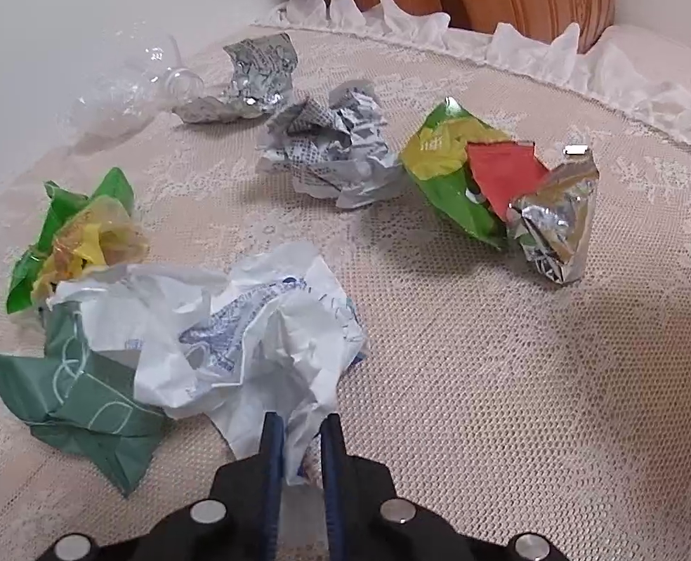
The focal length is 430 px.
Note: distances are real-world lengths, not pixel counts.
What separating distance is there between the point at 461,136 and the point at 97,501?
0.22 metres

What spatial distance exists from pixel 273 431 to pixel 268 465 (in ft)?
0.05

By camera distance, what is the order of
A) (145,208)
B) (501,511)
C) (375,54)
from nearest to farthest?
(501,511)
(145,208)
(375,54)

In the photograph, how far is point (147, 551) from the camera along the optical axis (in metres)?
0.06

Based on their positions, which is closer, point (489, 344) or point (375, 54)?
point (489, 344)

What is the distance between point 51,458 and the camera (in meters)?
0.14

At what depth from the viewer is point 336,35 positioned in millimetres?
373

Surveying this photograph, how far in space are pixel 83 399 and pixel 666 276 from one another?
247 mm

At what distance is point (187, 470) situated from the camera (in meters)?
0.14

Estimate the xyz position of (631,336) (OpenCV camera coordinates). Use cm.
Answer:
(11.6, 1.9, 14.6)

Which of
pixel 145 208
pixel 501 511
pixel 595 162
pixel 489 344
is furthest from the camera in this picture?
pixel 145 208

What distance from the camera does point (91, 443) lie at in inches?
5.11

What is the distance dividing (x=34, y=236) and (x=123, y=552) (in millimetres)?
270

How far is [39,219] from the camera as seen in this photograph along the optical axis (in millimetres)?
258

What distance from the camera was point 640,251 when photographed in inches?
6.73

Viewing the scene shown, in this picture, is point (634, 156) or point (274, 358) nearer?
point (274, 358)

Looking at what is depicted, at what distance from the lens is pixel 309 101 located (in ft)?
0.60

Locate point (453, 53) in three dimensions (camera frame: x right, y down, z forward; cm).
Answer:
(9.2, -18.8, 31.4)

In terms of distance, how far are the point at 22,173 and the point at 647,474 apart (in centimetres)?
48.3

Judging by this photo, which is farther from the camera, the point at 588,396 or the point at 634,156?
the point at 634,156

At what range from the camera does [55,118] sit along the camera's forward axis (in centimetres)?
31.9

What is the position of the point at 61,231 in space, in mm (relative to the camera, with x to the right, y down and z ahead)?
(-128, -26, 166)

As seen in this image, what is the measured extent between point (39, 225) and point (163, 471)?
0.22 m
